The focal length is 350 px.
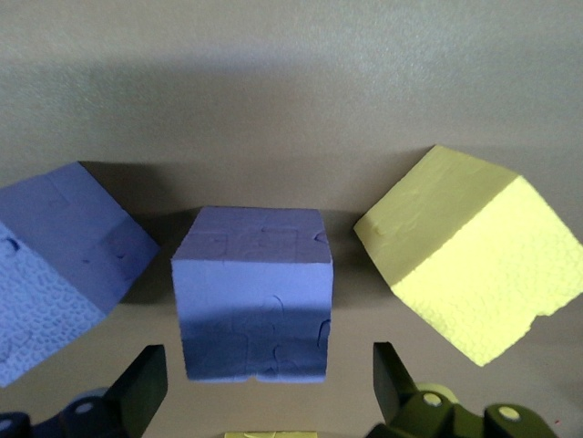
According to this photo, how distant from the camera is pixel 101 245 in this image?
0.15 m

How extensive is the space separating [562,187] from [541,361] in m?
0.12

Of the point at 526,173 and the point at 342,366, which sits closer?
the point at 526,173

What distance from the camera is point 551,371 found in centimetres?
22.8

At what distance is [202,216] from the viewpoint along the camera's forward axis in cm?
16.8

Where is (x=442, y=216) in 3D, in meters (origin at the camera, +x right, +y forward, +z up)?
(0.054, 0.128, 0.001)

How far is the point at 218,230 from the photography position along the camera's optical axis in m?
0.15

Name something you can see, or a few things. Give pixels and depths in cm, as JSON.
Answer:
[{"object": "purple block", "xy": [254, 292], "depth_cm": 13.2}]

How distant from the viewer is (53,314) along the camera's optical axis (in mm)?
131

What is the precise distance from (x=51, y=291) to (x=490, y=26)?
0.686 feet

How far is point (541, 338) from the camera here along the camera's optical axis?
21.8 centimetres

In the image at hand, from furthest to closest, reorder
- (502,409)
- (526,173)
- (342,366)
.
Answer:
1. (342,366)
2. (526,173)
3. (502,409)

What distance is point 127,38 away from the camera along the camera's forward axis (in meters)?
0.15

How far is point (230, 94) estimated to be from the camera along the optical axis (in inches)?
6.37

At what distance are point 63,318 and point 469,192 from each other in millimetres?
156

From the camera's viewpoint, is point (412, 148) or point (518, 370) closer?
point (412, 148)

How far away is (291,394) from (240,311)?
12.5 centimetres

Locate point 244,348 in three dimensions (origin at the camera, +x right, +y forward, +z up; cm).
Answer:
(-2.0, 14.1, -5.1)
